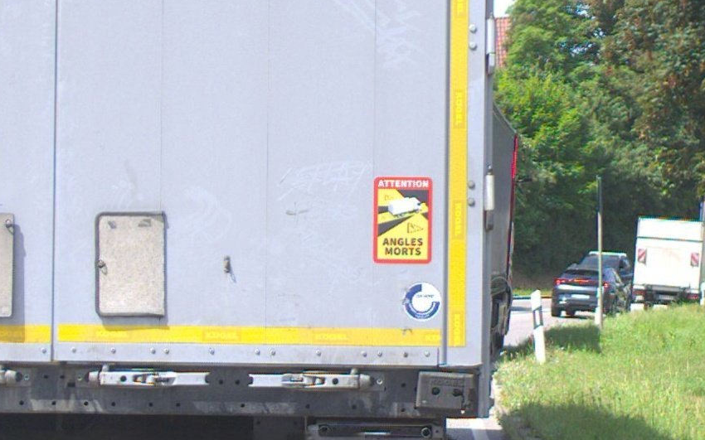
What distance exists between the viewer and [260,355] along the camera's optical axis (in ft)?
26.9

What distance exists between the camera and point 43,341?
8.23 m

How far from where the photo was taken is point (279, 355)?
821 cm

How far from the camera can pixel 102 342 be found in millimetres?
8217

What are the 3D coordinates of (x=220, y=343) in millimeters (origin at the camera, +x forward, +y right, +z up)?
(8210, -383, -355)

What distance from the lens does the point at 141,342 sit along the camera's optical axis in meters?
8.21

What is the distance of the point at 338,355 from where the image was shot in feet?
26.9

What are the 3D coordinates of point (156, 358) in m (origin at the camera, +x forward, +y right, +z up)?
(8.38, -0.58, -0.41)

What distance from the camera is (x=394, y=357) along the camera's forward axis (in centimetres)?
821

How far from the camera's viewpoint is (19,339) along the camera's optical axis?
8.21 metres

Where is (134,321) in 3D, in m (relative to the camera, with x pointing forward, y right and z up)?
(8.52, -0.65, -0.30)

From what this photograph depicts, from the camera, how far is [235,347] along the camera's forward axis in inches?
324
